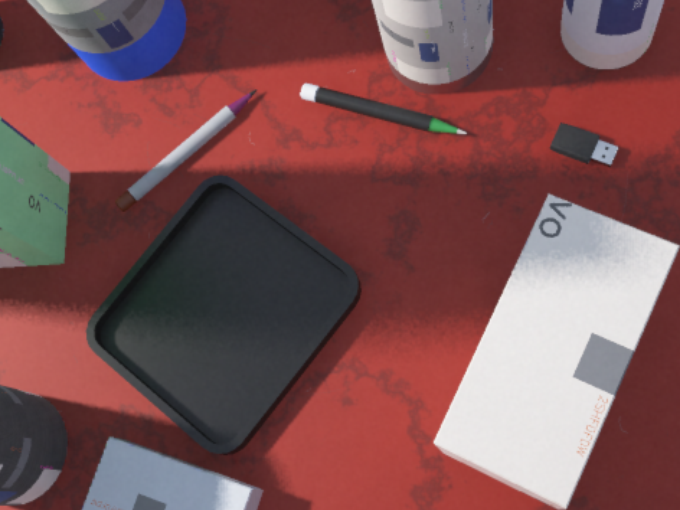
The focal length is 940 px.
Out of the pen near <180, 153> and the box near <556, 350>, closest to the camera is the box.
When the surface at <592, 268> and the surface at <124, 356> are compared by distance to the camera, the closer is the surface at <592, 268>.
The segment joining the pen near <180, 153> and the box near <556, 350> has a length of 26.6 cm.
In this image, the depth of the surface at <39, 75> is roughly 62.6 cm.
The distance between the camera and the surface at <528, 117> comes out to 56.2 cm.
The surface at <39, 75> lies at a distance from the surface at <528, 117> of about 32.2 cm.
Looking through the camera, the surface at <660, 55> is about 55.8 cm away.
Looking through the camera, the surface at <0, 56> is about 63.5 cm away.
